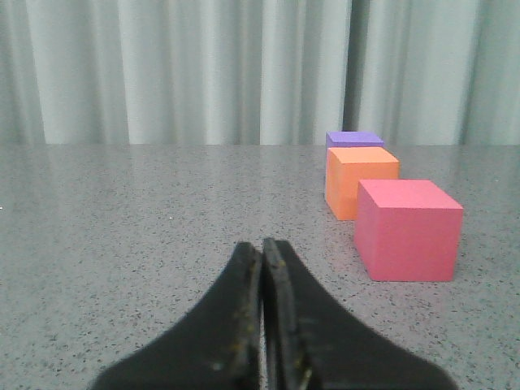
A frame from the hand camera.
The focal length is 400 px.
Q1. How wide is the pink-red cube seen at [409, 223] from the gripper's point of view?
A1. 8.1 cm

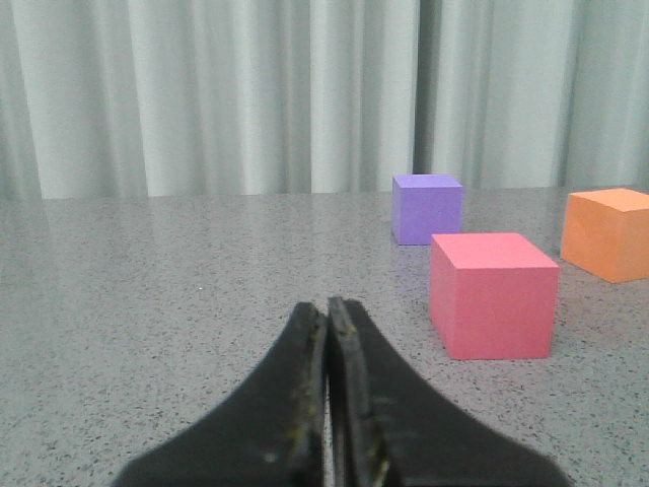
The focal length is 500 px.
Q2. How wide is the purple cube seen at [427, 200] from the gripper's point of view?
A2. 6.6 cm

